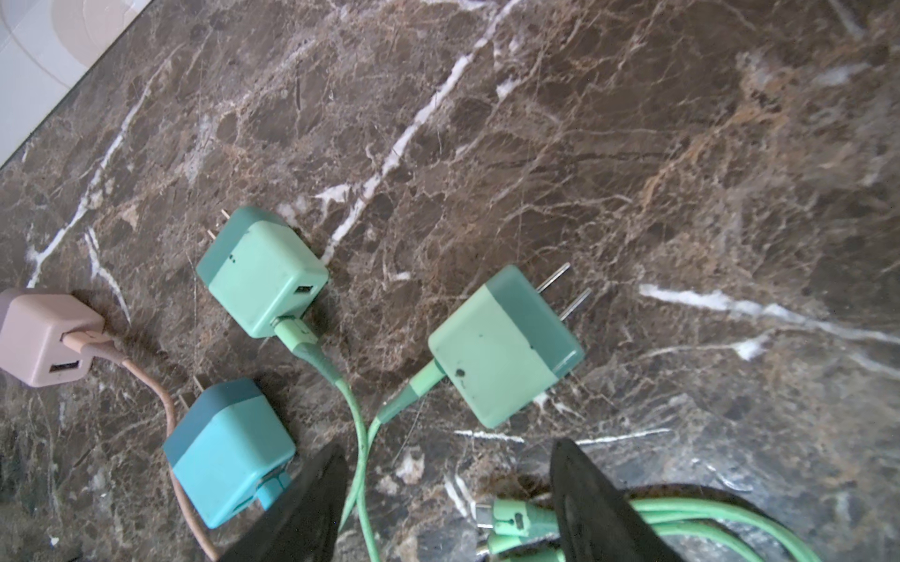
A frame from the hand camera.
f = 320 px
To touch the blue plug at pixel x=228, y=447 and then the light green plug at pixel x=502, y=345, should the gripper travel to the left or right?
right
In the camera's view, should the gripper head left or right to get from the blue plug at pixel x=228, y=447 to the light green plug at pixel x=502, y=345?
right
